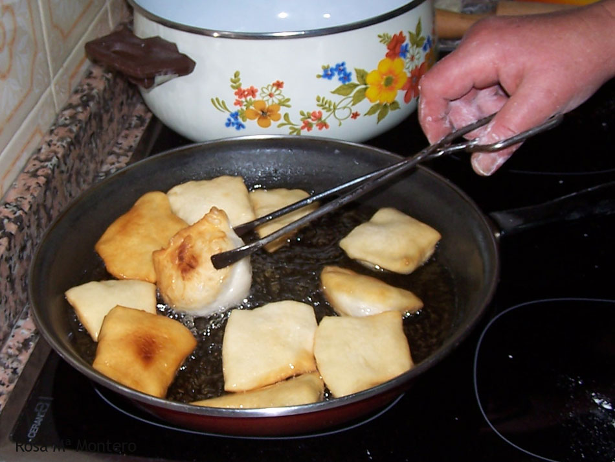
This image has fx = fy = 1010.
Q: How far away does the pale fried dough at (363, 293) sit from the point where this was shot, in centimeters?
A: 60.4 cm
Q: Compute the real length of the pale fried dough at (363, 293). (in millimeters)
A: 62 mm
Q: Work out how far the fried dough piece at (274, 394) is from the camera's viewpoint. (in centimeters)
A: 55.1 cm
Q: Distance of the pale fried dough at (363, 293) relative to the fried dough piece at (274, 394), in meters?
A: 0.090 m
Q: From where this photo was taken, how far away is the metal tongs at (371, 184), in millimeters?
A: 606 mm
